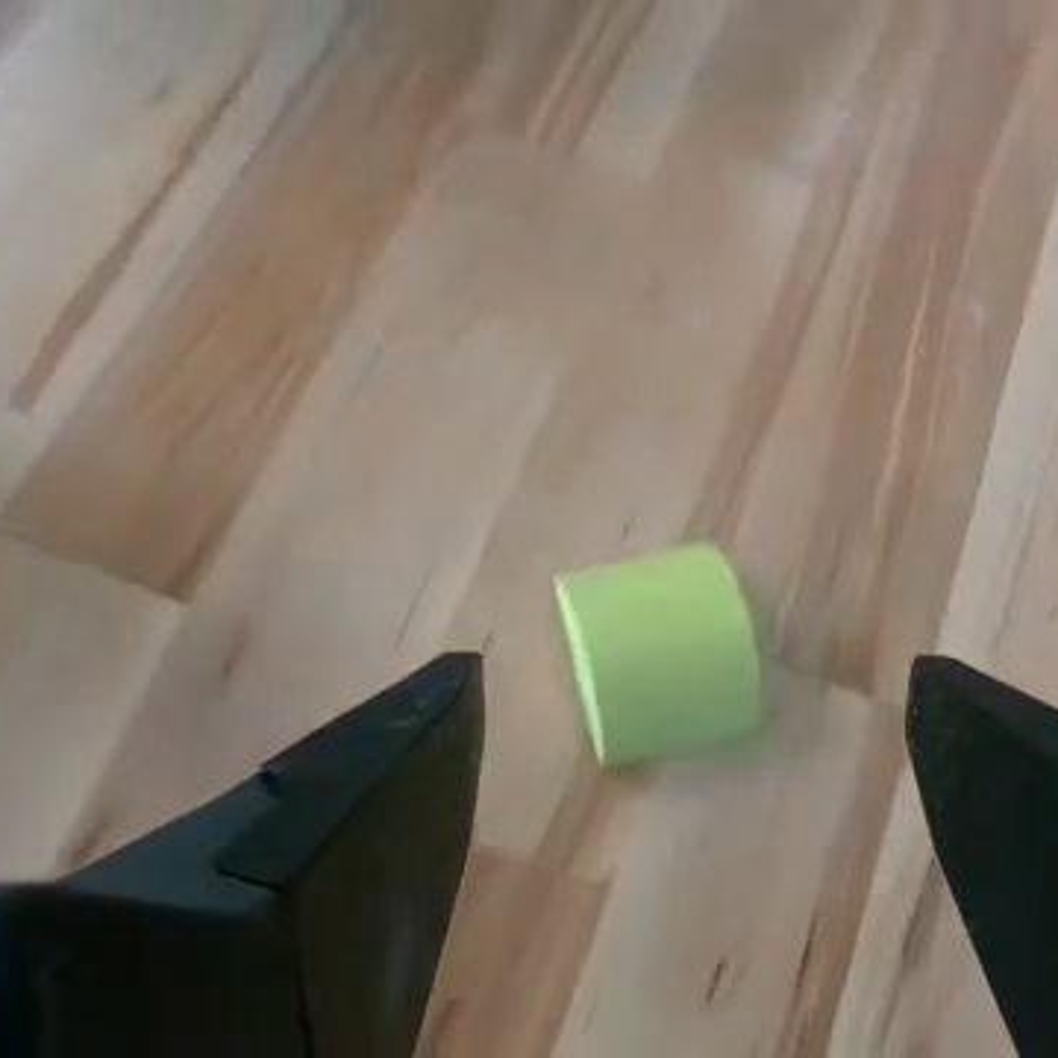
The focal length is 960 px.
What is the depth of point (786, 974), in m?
0.16
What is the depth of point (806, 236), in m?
0.21
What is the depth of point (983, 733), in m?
0.09
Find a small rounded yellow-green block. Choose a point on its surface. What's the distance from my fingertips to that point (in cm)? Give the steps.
Where the fingertips would meet: pixel (714, 704), depth: about 11.0 cm
Small rounded yellow-green block: pixel (656, 653), depth: about 16.0 cm
Forward = object depth - fingertip depth = 16.0 - 11.0 = 5.0 cm
Right of the fingertips: about -0.5 cm
Down from the fingertips: about 0.0 cm
Total distance = sqrt(forward^2 + right^2 + down^2) = sqrt(5.0^2 + (-0.5)^2 + 0.0^2) = 5.0 cm
